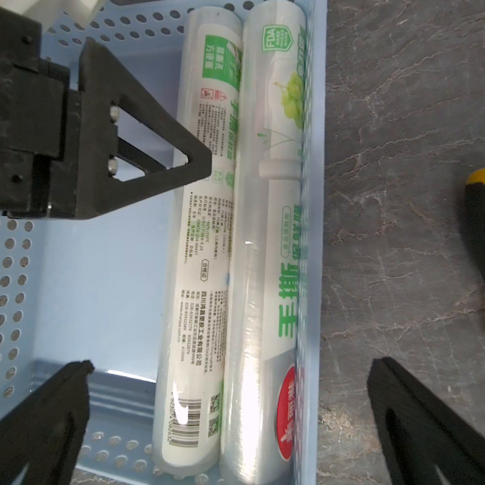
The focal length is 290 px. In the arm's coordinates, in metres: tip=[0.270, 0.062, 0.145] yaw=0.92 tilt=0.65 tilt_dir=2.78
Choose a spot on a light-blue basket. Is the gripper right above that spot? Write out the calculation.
Light-blue basket: at (106, 282)
Where the gripper would land: (258, 329)
Offset right in the image ≈ -0.142 m
Offset up in the image ≈ 0.023 m
Image right, in the arm's axes = (cos(yaw), sin(yaw)) = (cos(0.92), sin(0.92)) = (0.606, 0.796)
Image up, in the arm's axes = (-sin(yaw), cos(yaw)) = (-0.796, 0.606)
Move = offset right × image right + offset up × image up = -0.142 × (0.606, 0.796) + 0.023 × (-0.796, 0.606) = (-0.104, -0.099) m
New position = tip + move = (0.270, 0.062) + (-0.104, -0.099) = (0.166, -0.037) m
Length of the move = √((-0.104)² + (-0.099)²) = 0.144 m
Lined up (within 0.02 m)? 0.144 ≥ 0.02, so no
